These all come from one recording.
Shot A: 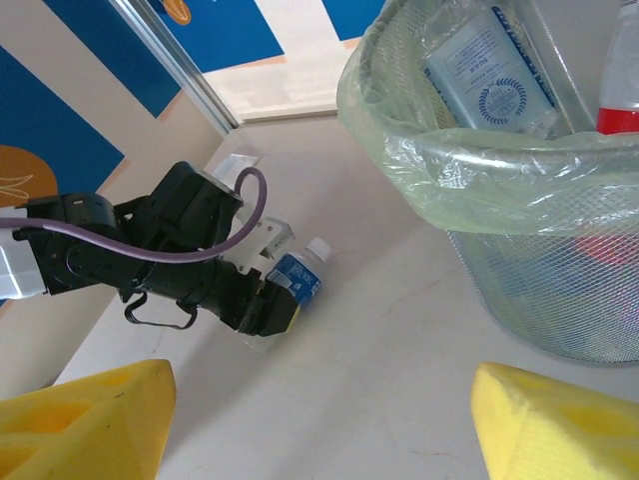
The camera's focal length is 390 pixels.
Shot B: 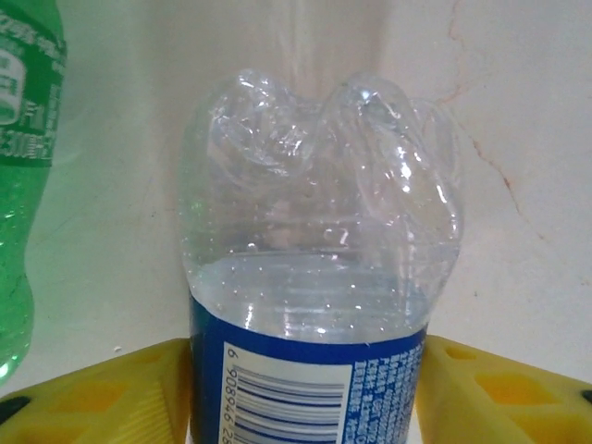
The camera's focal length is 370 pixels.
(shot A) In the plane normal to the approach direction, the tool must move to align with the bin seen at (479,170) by 64 millimeters to the right and 26 millimeters up.
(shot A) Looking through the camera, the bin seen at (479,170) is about 159 millimeters away.
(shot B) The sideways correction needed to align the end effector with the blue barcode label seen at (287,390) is 3 millimeters to the left.
